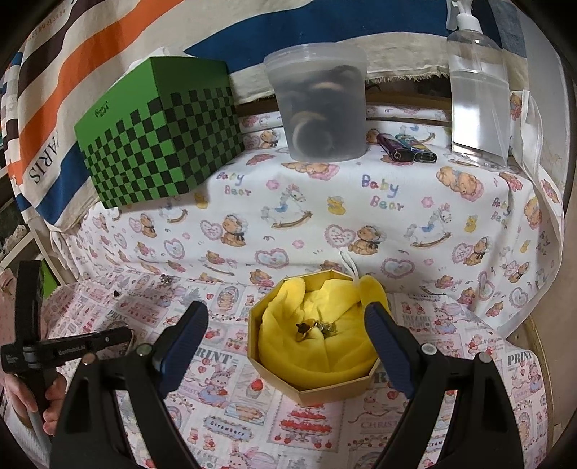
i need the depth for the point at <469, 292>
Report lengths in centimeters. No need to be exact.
20 cm
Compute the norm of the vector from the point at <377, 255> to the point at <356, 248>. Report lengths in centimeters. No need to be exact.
2 cm
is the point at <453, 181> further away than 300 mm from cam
no
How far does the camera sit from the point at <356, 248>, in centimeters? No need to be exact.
21 cm
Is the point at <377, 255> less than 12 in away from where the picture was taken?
yes
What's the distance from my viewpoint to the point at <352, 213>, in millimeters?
180 mm
